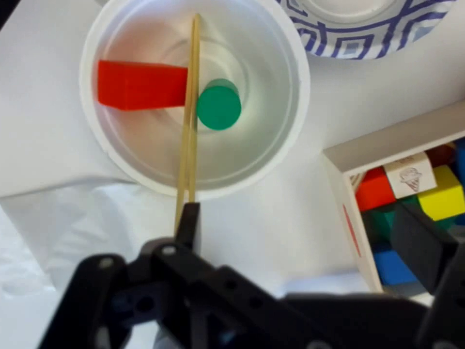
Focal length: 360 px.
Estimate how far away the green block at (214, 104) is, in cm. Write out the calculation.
Real span ≈ 3.2 cm
Edge pixels: (196, 104), (241, 104)
Apparent span = 241 − 196 = 45 px
Depth = focal length × real span / apparent span = 360 × 3.2 / 45 = 25.6 cm
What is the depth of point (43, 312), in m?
0.366
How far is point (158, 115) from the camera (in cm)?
28.7
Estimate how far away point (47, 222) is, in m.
0.318
